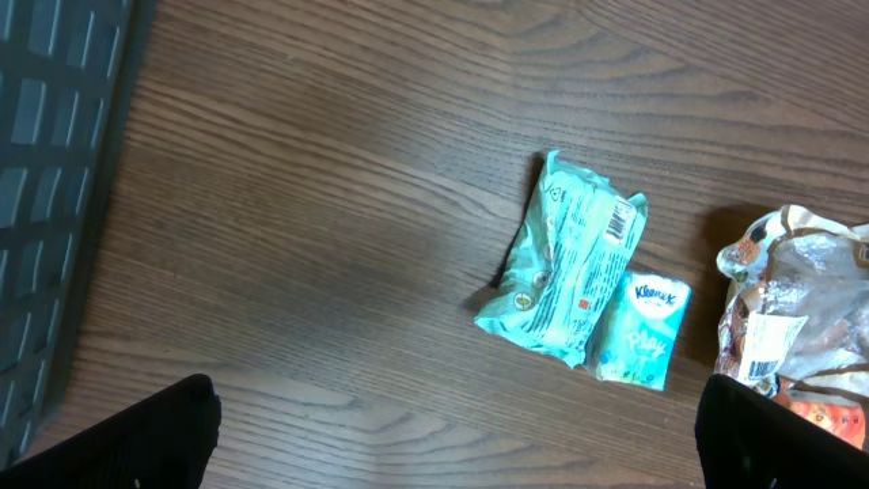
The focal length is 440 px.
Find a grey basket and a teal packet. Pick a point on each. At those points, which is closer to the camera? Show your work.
Grey basket: at (71, 40), depth ≈ 18.7 cm
Teal packet: at (577, 238), depth ≈ 27.4 cm
Comparison: 18.7 < 27.4
Closer: grey basket
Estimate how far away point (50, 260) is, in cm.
21.9
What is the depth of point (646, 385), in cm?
28.8
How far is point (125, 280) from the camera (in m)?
0.283
